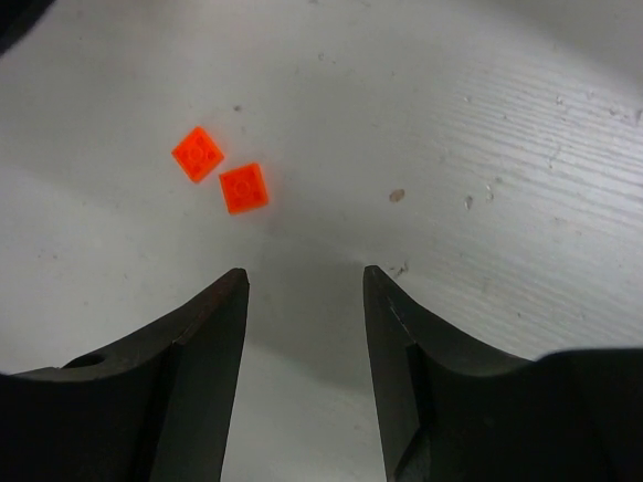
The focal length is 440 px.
**Question:** Side of the small orange brick seen at (243,186) with respect to the end effector: left or right?
**Answer:** Pretty sure it's left.

**Question:** Please estimate how far the small orange brick seen at (243,186) lies ahead of the gripper tips along its pointing axis.
**Answer:** Something like 37 mm.

